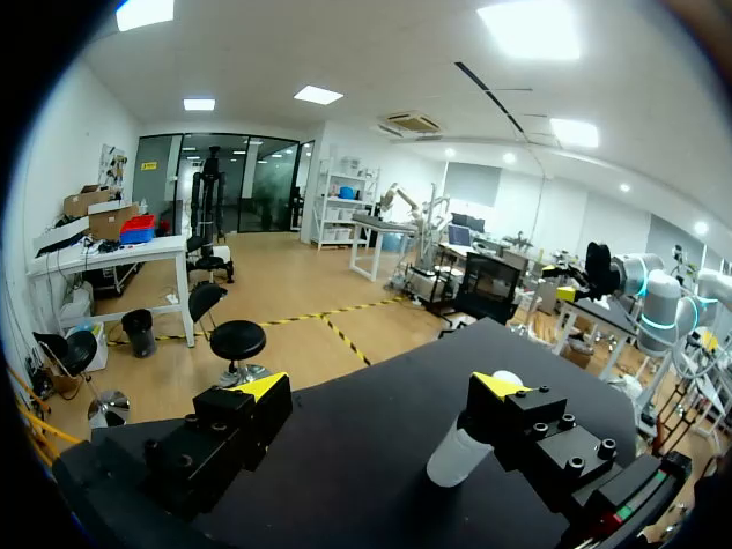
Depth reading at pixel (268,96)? The depth is 2.63 m.
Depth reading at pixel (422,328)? The depth is 2.22 m.
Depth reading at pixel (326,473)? The depth is 0.25 m.
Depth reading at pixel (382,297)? The depth is 2.76 m.
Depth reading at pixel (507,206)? The depth is 3.80 m.
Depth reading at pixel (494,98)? The depth is 1.78 m.
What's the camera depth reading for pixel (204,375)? Its depth is about 1.19 m.
